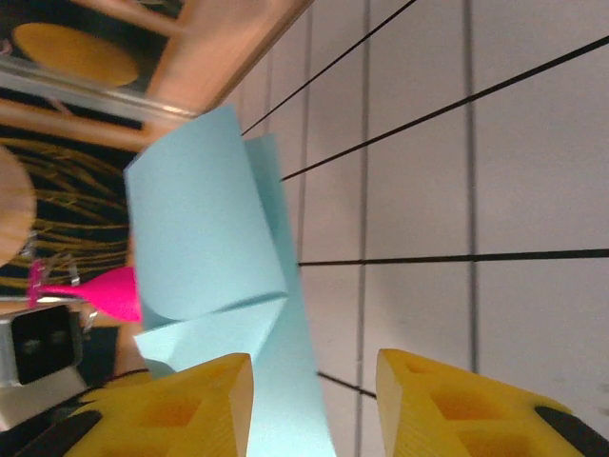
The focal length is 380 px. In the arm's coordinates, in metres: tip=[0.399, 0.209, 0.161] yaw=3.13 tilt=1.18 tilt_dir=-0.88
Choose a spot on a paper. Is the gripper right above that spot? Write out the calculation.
Paper: at (254, 314)
Going straight down, the gripper lands at: (590, 360)
Offset right in the picture: about -0.098 m
Offset up in the picture: about 0.025 m
Picture right, in the arm's axes = (cos(yaw), sin(yaw)) = (cos(3.13), sin(3.13)) = (-1.000, 0.012)
Picture up, in the arm's axes = (-sin(yaw), cos(yaw)) = (-0.012, -1.000)
Move = offset right * picture right + offset up * picture up = -0.098 * (-1.000, 0.012) + 0.025 * (-0.012, -1.000) = (0.098, -0.026) m
Goal = tip + move = (0.399, 0.209) + (0.098, -0.026) = (0.497, 0.183) m
Distance to move = sqrt(0.098^2 + (-0.026)^2) = 0.101 m
Lined up (within 0.02 m)? 0.101 >= 0.02, so no
